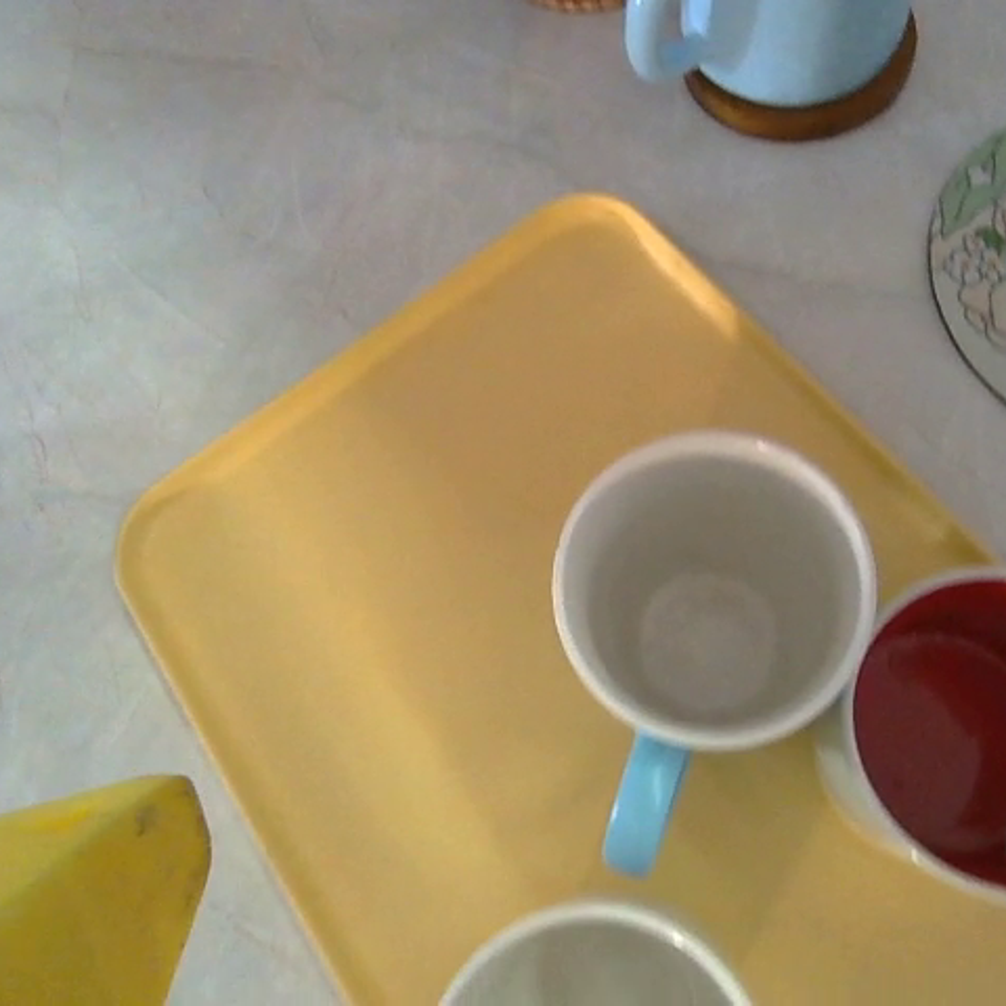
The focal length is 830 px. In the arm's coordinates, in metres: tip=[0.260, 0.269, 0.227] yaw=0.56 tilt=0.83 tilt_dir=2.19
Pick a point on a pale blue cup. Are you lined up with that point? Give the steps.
Pale blue cup: pixel (784, 53)
Spot straight below the gripper: (638, 822)
Gap right in the picture ≈ 0.068 m
Gap up in the picture ≈ 0.304 m
Picture right, in the arm's axes = (cos(yaw), sin(yaw)) = (cos(0.56), sin(0.56)) = (0.847, 0.531)
Picture up, in the arm's axes = (-sin(yaw), cos(yaw)) = (-0.531, 0.847)
Move = gap right * picture right + gap up * picture up = 0.068 * (0.847, 0.531) + 0.304 * (-0.531, 0.847) = (-0.104, 0.294) m
Target = tip + move = (0.260, 0.269) + (-0.104, 0.294) = (0.156, 0.563) m
Length of the move = sqrt((-0.104)^2 + 0.294^2) = 0.312 m
Lined up (within 0.02 m)? 0.312 >= 0.02, so no
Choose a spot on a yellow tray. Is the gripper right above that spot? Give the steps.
Yellow tray: pixel (338, 575)
Spot straight below the gripper: (638, 822)
Gap right in the picture ≈ -0.121 m
Gap up in the picture ≈ 0.095 m
Picture right, in the arm's axes = (cos(yaw), sin(yaw)) = (cos(0.56), sin(0.56)) = (0.847, 0.531)
Picture up, in the arm's axes = (-sin(yaw), cos(yaw)) = (-0.531, 0.847)
Move = gap right * picture right + gap up * picture up = -0.121 * (0.847, 0.531) + 0.095 * (-0.531, 0.847) = (-0.153, 0.016) m
Target = tip + move = (0.260, 0.269) + (-0.153, 0.016) = (0.107, 0.285) m
Length of the move = sqrt((-0.153)^2 + 0.016^2) = 0.154 m
Lined up (within 0.02 m)? 0.154 >= 0.02, so no
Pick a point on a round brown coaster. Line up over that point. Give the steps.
Round brown coaster: pixel (854, 110)
Spot straight below the gripper: (638, 822)
Gap right in the picture ≈ 0.104 m
Gap up in the picture ≈ 0.303 m
Picture right, in the arm's axes = (cos(yaw), sin(yaw)) = (cos(0.56), sin(0.56)) = (0.847, 0.531)
Picture up, in the arm's axes = (-sin(yaw), cos(yaw)) = (-0.531, 0.847)
Move = gap right * picture right + gap up * picture up = 0.104 * (0.847, 0.531) + 0.303 * (-0.531, 0.847) = (-0.073, 0.312) m
Target = tip + move = (0.260, 0.269) + (-0.073, 0.312) = (0.187, 0.581) m
Length of the move = sqrt((-0.073)^2 + 0.312^2) = 0.320 m
Already lined up (within 0.02 m)? 0.320 >= 0.02, so no
